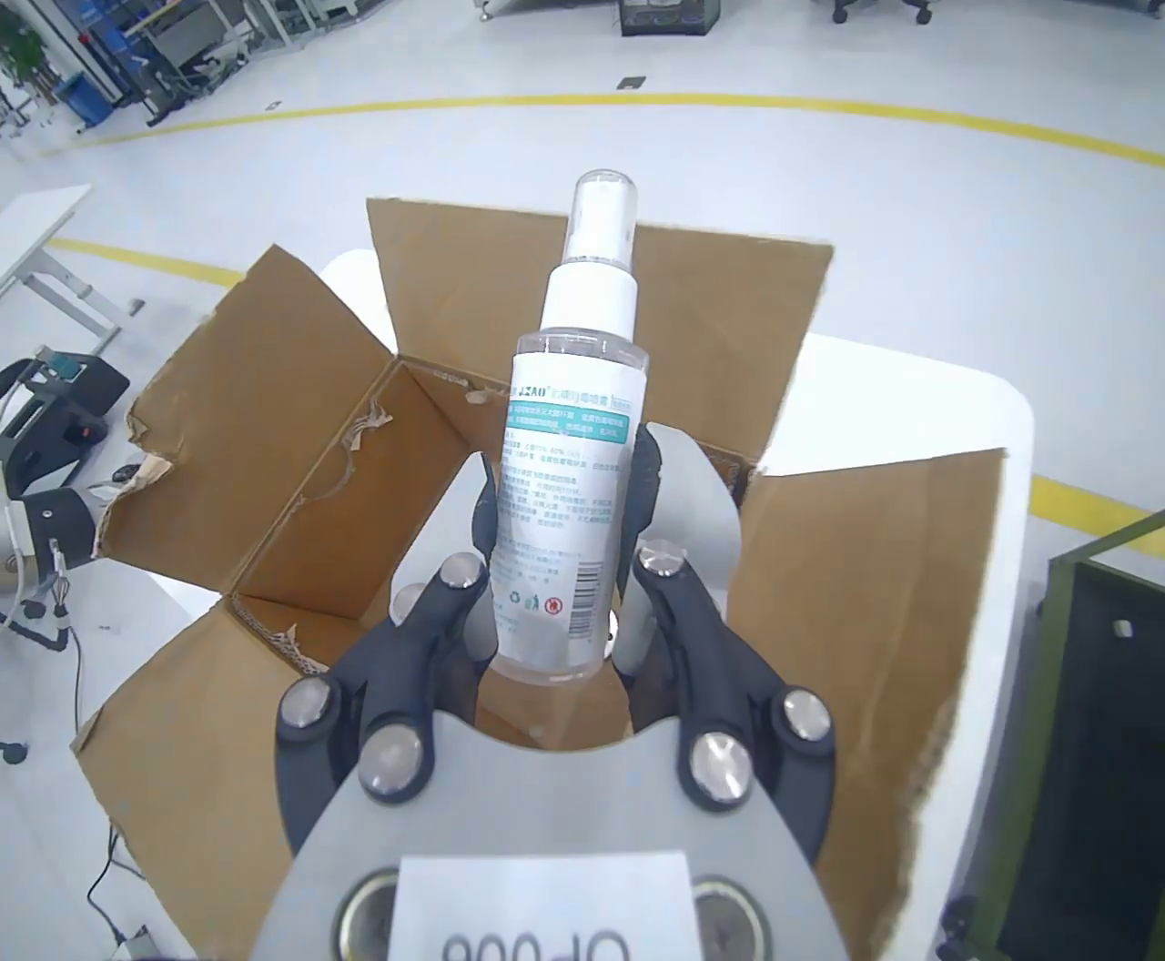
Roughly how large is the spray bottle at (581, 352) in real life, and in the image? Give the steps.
Physical span ≈ 14.4 cm
Edges: (541, 684), (604, 170)
Apparent span = sqrt((604 - 541)^2 + (684 - 170)^2) = 518 px
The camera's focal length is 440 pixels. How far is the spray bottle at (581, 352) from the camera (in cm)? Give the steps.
Depth = focal length * physical span / apparent span = 440 * 14.4 / 518 = 12.2 cm
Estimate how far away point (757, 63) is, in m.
1.823
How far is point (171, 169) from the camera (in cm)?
274.6
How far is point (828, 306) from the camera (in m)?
1.212
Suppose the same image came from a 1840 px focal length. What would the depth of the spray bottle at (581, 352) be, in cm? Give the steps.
Depth = focal length * physical span / apparent span = 1840 * 14.4 / 518 = 51.2 cm
